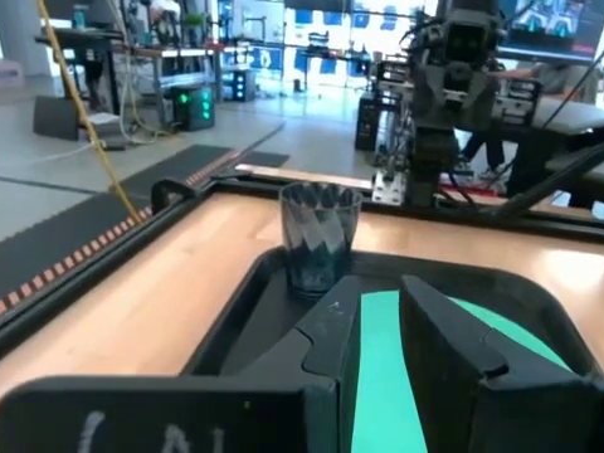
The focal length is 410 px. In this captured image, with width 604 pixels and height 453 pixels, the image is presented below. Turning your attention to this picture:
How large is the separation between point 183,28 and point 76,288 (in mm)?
5251

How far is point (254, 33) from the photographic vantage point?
5512 mm

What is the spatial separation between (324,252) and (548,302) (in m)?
0.270

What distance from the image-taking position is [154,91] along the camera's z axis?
4.851 metres

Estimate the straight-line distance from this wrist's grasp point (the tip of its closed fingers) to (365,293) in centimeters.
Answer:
33.5

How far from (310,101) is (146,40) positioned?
7.058 feet

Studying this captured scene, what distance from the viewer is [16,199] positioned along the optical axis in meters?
2.895

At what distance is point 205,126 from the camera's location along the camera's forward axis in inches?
200.07

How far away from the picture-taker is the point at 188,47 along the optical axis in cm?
502.0

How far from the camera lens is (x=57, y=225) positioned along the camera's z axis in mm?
2557

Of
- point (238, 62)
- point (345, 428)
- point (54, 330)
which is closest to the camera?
point (345, 428)

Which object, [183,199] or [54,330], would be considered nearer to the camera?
[54,330]

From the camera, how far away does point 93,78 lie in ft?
15.039

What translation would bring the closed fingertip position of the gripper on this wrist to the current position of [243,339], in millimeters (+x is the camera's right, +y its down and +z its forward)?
(-76, 89, 292)

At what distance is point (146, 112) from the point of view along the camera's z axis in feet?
16.540

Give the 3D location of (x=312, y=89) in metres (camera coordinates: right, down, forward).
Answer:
(0.163, -1.900, 5.695)

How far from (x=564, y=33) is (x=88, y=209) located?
2774 mm

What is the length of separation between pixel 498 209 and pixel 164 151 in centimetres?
382.8

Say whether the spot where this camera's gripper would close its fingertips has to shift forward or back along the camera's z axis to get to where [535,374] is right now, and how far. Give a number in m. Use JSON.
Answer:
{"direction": "back", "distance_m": 0.053}

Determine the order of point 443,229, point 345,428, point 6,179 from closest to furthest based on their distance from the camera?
point 345,428, point 443,229, point 6,179

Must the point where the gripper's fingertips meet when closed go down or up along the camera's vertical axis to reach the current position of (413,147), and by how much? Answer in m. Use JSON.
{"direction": "up", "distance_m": 0.147}

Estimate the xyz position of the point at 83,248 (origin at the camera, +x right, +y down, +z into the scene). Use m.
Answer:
(-1.169, 0.120, 2.304)

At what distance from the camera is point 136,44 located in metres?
4.530

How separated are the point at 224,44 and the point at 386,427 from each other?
576.9cm

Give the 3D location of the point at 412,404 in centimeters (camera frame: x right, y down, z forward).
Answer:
(9.2, 14.8, 32.8)

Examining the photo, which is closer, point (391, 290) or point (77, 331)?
point (77, 331)

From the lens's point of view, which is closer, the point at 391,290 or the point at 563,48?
the point at 391,290
